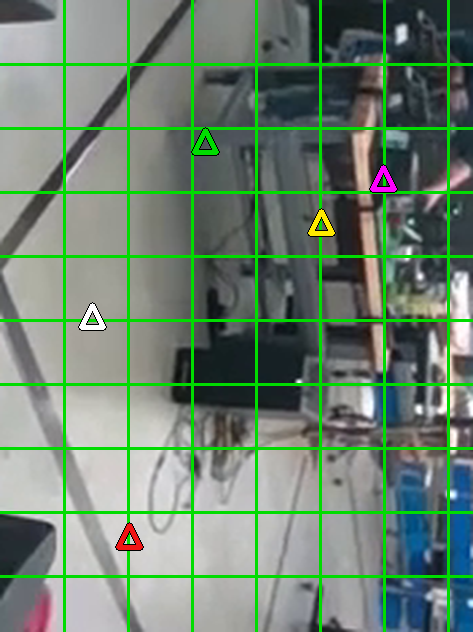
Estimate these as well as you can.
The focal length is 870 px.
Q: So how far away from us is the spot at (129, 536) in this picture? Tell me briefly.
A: I'd estimate 3.49 m.
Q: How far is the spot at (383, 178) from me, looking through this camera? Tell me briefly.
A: 3.60 m.
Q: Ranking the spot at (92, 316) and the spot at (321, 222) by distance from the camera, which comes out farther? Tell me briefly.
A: the spot at (321, 222)
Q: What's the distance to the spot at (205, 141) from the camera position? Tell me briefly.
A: The spot at (205, 141) sits about 3.64 m away.
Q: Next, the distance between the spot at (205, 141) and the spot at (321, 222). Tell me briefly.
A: I'd say 0.71 m.
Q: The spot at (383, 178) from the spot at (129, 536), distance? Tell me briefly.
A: 1.74 m
